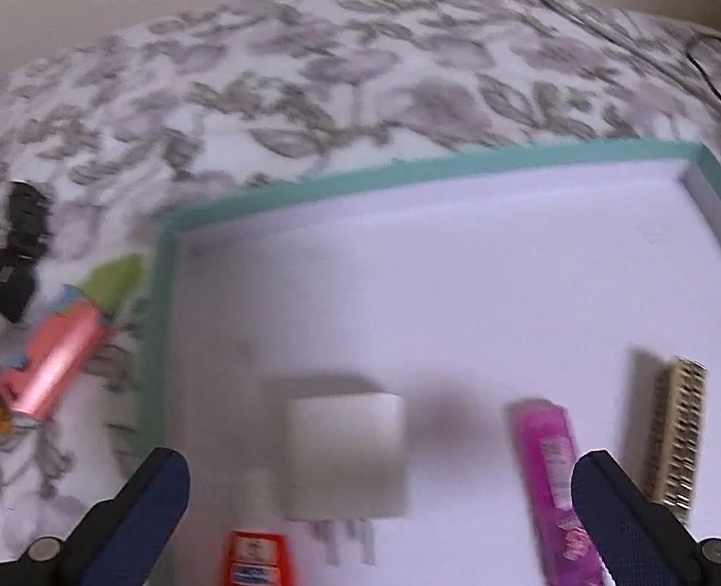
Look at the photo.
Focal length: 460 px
- which is deeper the spot at (209, 366) or the spot at (549, 577)
= spot at (209, 366)
- How far does the camera sit from the spot at (239, 573)? Answer in inches. Leave out the unit.
= 5.1
- The spot at (252, 94) vs the spot at (59, 501), which is nearer the lens?
= spot at (59, 501)
- The spot at (438, 273) from the spot at (644, 585), distance? Answer in inches. Leave out the unit.
= 6.1
- depth of the spot at (438, 273)
Answer in inches. Leave out the unit.
= 7.9
